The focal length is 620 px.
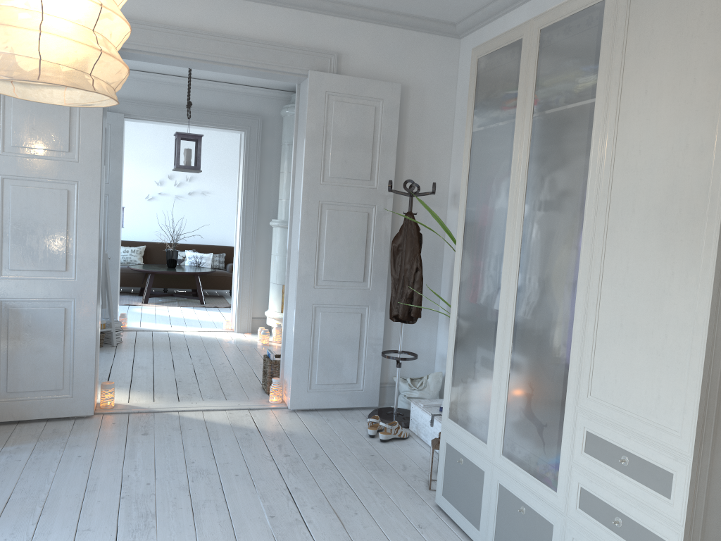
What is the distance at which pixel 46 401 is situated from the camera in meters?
3.85

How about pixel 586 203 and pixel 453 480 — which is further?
pixel 453 480

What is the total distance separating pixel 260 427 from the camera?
4.03m

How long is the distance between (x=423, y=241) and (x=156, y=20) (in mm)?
2325

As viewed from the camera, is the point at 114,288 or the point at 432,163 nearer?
the point at 432,163

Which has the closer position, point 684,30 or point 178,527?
point 684,30

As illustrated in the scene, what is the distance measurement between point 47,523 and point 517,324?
134 inches

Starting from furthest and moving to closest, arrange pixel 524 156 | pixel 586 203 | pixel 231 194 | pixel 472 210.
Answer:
pixel 231 194
pixel 472 210
pixel 524 156
pixel 586 203

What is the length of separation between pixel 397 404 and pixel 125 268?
6.78m

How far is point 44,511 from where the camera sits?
2.73 metres

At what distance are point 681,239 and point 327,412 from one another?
314 centimetres

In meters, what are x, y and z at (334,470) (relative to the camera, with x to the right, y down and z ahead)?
(-0.14, 1.03, 3.41)

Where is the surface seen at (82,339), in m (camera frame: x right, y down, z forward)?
(-1.74, 0.36, 3.90)

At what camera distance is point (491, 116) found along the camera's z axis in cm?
545

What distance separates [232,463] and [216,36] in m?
2.64

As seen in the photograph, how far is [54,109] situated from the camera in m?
3.69

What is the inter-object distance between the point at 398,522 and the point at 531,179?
2964 millimetres

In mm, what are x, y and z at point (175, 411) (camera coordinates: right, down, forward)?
(-1252, 878, 4228)

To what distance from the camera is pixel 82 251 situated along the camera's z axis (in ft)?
12.6

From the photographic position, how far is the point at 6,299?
3.69m

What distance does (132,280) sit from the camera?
9.72 meters

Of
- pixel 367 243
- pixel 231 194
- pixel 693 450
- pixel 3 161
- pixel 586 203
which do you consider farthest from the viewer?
pixel 231 194

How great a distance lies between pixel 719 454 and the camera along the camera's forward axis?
5.50 ft
